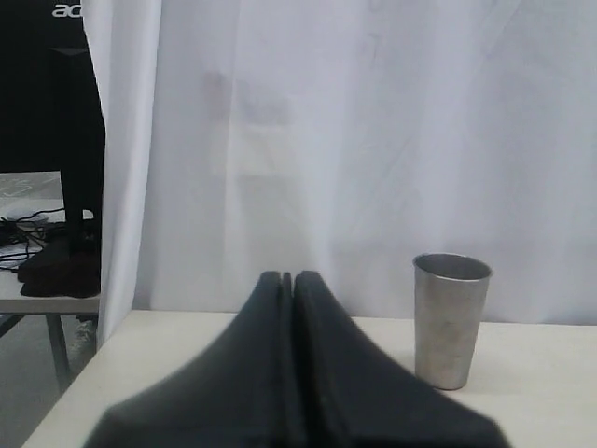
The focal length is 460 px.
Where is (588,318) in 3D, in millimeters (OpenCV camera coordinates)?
(455, 181, 725)

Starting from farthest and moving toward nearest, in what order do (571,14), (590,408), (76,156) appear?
1. (76,156)
2. (571,14)
3. (590,408)

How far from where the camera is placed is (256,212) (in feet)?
2.278

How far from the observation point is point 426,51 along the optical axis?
2.099 ft

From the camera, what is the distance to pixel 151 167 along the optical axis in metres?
0.683

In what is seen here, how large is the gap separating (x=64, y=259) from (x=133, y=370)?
16.16 inches

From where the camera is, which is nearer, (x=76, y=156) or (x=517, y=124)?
(x=517, y=124)

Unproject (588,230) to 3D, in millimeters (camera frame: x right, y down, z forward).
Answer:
(435, 40, 693)

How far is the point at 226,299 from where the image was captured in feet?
2.387

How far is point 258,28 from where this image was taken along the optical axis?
636mm

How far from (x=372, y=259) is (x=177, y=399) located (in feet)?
2.180

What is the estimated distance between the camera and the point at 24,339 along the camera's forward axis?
217.6 cm

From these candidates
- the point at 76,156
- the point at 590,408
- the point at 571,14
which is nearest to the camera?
the point at 590,408

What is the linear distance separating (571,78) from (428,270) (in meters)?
0.339

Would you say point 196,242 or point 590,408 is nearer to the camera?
point 590,408

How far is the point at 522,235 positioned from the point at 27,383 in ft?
6.327

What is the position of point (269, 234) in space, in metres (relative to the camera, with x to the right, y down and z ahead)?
(-0.042, 0.048, 0.702)

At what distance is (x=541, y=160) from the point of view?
67.0 centimetres

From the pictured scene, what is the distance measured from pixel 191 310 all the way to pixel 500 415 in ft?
1.493

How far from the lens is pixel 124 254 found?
2.220 feet

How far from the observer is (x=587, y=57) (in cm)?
63.8

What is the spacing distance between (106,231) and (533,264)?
64.0 cm

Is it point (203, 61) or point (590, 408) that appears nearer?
point (590, 408)
